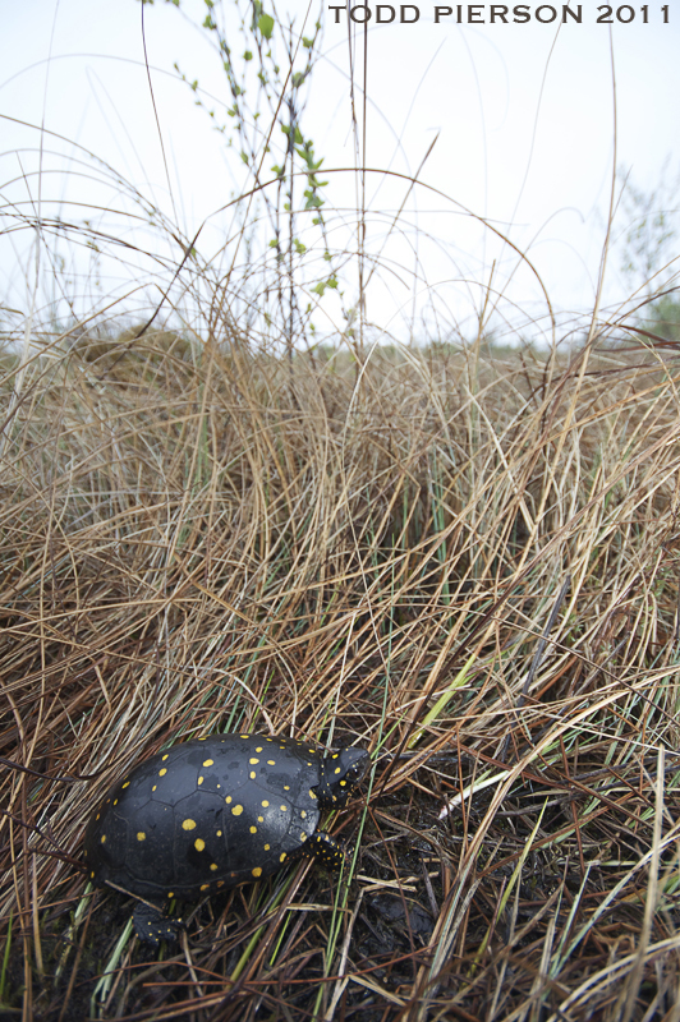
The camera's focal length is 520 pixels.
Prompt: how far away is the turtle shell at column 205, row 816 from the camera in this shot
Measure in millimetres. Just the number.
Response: 208

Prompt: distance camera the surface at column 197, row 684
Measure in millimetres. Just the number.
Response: 275

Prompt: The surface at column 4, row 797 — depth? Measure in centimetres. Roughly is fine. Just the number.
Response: 23

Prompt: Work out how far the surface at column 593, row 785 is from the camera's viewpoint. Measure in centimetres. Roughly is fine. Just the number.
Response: 24

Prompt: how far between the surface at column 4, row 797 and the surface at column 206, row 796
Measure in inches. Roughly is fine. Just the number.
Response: 4

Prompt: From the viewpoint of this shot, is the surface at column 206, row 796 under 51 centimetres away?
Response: Yes

